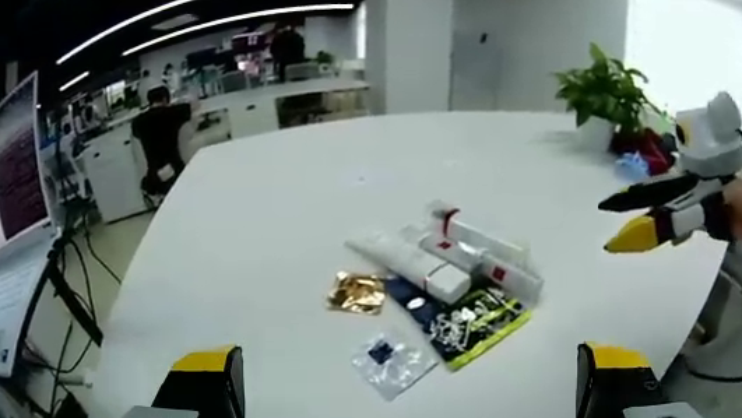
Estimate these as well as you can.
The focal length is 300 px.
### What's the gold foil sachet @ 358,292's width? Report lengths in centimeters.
6.5

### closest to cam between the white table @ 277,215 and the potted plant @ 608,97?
white table

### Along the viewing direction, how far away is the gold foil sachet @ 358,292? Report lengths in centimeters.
33.9

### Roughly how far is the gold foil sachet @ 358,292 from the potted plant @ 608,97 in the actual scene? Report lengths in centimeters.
92.3

